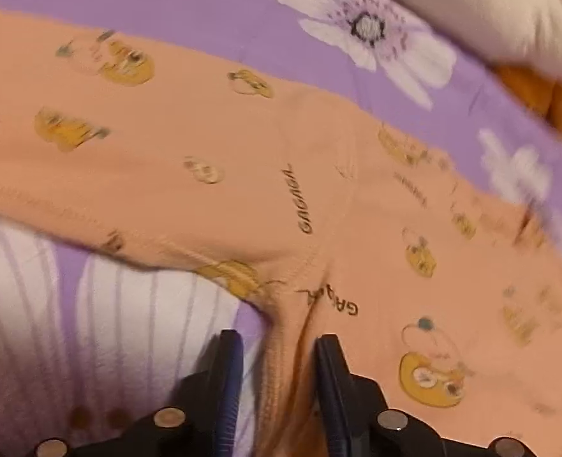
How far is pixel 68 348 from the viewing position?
0.084 metres

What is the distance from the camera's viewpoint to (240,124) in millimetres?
168

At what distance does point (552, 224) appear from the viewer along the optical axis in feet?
1.372

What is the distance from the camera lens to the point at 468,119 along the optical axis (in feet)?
1.448

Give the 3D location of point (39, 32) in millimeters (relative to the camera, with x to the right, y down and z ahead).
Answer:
(-113, -94, 144)

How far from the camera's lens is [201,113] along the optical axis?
0.525ft

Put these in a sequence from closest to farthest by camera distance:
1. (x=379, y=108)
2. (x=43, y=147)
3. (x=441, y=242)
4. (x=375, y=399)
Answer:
(x=375, y=399)
(x=43, y=147)
(x=441, y=242)
(x=379, y=108)

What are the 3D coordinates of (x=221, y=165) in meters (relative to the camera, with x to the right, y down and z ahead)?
(-0.022, -0.023, 0.143)

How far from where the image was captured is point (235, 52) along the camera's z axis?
0.227 m

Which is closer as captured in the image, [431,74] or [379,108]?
[379,108]

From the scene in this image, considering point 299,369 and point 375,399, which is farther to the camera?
point 299,369

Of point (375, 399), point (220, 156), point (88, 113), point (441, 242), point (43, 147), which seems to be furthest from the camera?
point (441, 242)

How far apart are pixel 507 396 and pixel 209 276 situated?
0.154m

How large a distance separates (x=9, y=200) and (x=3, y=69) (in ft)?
0.229

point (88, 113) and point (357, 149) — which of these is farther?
point (357, 149)

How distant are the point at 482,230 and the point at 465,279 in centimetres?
7.5

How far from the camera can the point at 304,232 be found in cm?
14.5

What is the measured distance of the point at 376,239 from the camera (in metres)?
0.172

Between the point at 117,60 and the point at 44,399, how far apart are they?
0.479ft

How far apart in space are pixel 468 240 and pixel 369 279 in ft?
0.387

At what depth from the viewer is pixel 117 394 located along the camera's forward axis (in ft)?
0.276

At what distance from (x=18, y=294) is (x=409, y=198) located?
195 mm

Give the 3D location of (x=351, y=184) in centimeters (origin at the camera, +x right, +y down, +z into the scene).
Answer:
(3.4, -2.1, 18.7)
